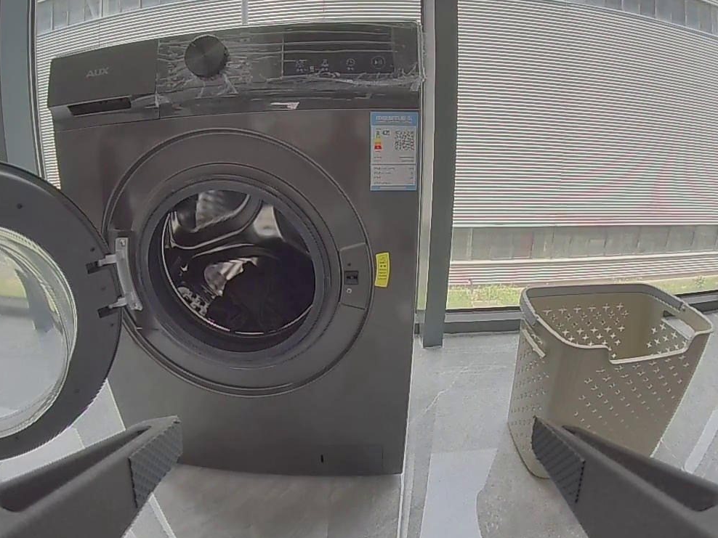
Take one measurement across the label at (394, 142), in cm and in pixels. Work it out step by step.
True span ≈ 10.8 cm
Edges: (394, 111), (394, 189)
Span in the image = 189 − 111 = 78 px
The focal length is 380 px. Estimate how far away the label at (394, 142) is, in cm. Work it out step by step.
Distance = focal length × true span / span in the image = 380 × 10.8 / 78 = 52.6 cm
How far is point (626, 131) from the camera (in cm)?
109.2
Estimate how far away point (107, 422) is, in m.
0.805
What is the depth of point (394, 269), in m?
0.558
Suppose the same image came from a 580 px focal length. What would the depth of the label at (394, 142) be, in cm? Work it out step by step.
Distance = focal length × true span / span in the image = 580 × 10.8 / 78 = 80.3 cm
